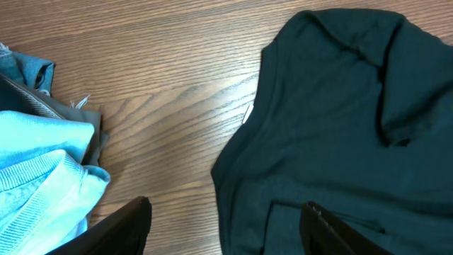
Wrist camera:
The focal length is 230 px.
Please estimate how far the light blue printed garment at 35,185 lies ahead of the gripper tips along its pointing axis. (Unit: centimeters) 5.9 cm more.
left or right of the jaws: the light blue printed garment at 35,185 That's left.
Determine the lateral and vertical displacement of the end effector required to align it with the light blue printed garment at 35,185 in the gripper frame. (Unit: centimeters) Move 13.9 cm left and 3.8 cm down.
